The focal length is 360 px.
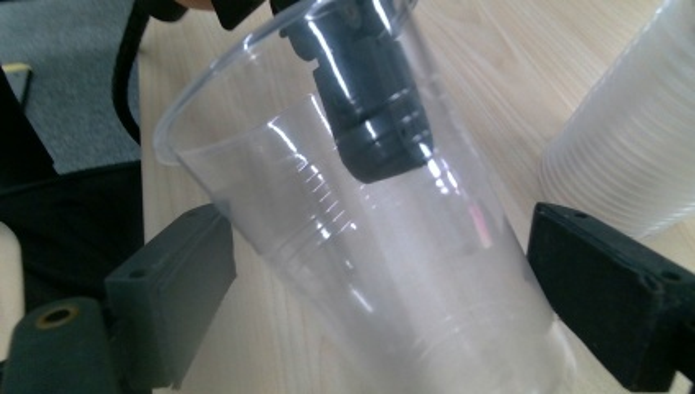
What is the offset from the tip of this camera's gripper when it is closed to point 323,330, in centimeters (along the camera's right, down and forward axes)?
(-1.9, 5.1, 4.0)

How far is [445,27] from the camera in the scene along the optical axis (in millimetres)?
276

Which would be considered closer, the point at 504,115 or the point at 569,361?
the point at 569,361

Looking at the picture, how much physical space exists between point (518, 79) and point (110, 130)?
3.882 ft

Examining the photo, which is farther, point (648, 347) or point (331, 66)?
point (331, 66)

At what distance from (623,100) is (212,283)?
0.170m

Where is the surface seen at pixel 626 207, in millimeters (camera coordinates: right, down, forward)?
(129, 5, 163)

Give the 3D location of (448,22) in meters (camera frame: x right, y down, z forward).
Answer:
(0.080, -0.137, 0.280)

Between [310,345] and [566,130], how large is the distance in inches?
6.51

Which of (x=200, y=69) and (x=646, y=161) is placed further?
(x=200, y=69)

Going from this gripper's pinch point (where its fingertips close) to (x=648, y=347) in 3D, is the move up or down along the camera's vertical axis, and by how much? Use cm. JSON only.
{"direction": "down", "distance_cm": 2.0}

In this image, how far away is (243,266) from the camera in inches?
6.62

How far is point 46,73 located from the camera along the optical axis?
120.6cm

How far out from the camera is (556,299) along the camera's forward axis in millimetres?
87

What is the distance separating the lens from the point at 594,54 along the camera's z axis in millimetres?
263

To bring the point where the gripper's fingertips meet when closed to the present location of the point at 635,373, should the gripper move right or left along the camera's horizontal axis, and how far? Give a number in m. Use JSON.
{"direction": "right", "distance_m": 0.045}

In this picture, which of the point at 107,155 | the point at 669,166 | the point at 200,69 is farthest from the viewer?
the point at 107,155

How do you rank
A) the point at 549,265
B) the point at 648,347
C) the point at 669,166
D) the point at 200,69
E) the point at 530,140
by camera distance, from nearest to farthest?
the point at 648,347
the point at 549,265
the point at 669,166
the point at 530,140
the point at 200,69

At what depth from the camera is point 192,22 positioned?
0.891 ft

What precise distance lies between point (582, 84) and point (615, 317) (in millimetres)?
231

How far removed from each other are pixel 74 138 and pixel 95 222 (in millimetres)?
1018

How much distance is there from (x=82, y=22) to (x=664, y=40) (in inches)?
70.02

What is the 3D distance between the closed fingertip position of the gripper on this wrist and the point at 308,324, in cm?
7.0

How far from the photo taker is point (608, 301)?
71 mm

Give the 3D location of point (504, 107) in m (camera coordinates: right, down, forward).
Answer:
(0.102, -0.058, 0.230)

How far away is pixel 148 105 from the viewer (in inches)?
8.87

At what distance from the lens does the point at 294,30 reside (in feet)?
0.309
